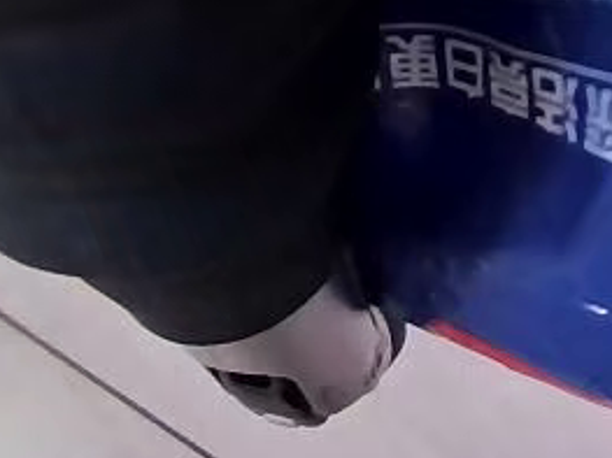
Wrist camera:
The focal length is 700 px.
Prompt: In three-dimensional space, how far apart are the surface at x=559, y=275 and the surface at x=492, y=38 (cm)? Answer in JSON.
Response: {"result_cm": 2.7}

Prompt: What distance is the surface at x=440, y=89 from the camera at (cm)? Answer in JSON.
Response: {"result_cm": 8.0}

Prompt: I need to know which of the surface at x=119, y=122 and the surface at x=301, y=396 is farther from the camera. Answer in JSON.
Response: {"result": "surface at x=301, y=396"}

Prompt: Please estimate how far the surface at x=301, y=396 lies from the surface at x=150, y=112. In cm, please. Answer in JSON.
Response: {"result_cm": 4.8}

